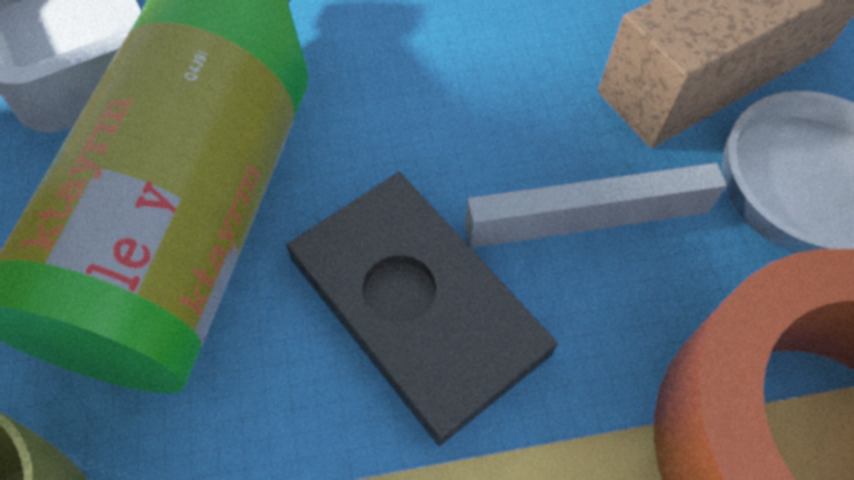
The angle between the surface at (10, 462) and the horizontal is 81 deg.
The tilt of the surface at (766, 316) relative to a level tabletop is 0 deg.
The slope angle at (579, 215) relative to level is 90 deg.
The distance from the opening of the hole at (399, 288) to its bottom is 7 mm.
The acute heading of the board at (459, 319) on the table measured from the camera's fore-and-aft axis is 41 deg.
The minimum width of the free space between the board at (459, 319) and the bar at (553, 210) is 5 mm.
